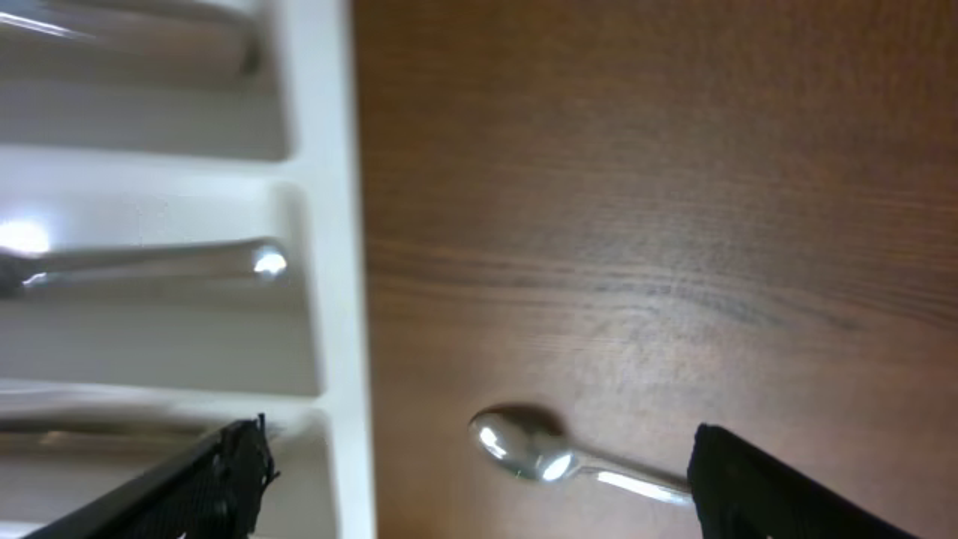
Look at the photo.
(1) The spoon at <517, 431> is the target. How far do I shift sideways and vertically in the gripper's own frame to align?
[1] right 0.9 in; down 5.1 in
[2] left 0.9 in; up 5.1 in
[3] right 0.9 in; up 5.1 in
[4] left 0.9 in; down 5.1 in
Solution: 1
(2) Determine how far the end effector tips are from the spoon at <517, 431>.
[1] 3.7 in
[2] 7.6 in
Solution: 2
